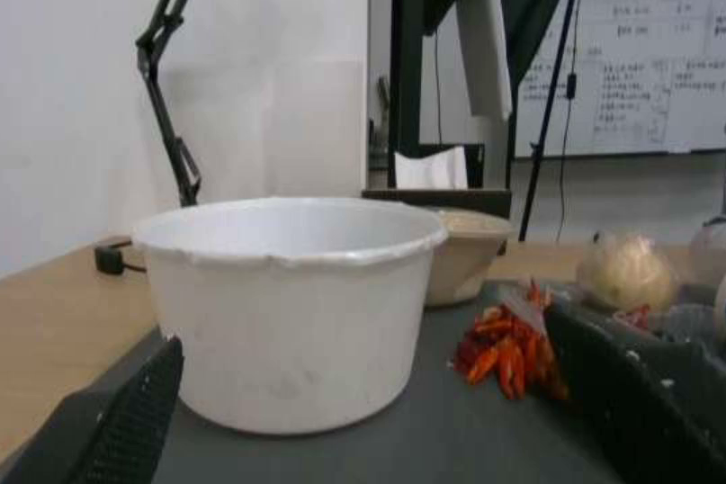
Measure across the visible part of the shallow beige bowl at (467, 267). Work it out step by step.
Actual span ≈ 10.5 cm
Opposite edges: (463, 301), (476, 213)
Span in the image = sqrt((476 - 463)^2 + (301 - 213)^2) = 89 px
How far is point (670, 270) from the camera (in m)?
0.44
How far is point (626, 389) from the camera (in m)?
0.09
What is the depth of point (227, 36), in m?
0.75
